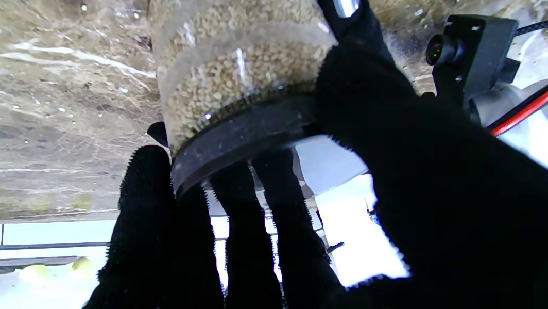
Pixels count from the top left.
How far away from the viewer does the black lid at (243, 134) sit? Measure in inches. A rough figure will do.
3
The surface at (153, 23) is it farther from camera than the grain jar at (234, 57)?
yes
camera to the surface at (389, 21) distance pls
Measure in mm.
185
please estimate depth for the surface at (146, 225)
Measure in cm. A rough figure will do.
9
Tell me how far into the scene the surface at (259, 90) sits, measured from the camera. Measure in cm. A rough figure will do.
9
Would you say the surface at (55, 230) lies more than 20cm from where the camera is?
yes
